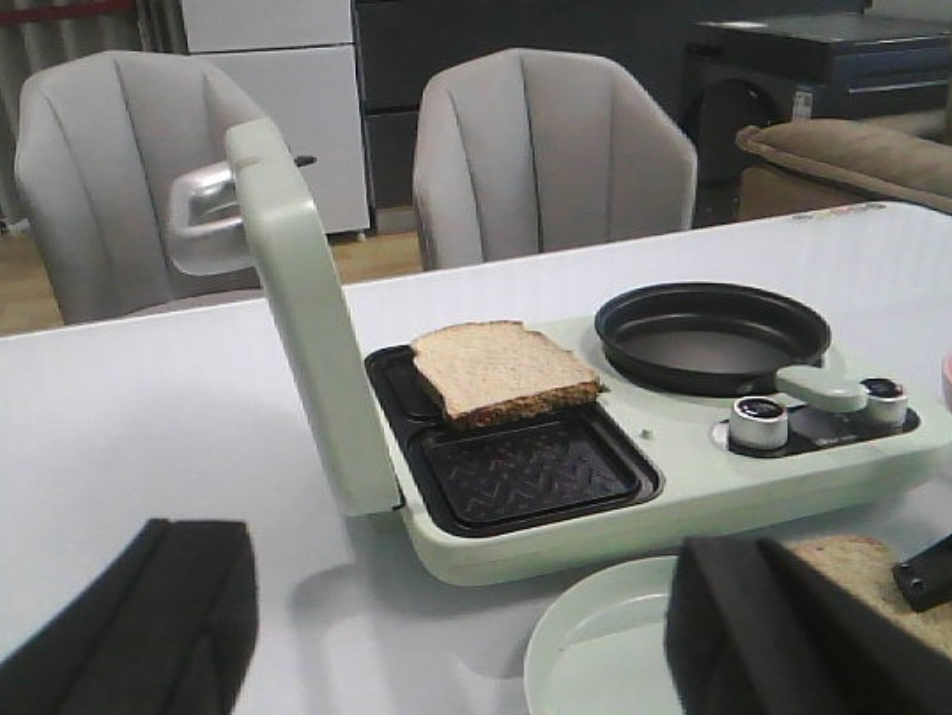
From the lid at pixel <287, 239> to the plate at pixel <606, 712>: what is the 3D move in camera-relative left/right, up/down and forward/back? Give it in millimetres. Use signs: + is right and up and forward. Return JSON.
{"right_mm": 138, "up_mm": -214, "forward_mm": 76}
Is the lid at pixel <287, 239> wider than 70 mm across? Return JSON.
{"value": false}
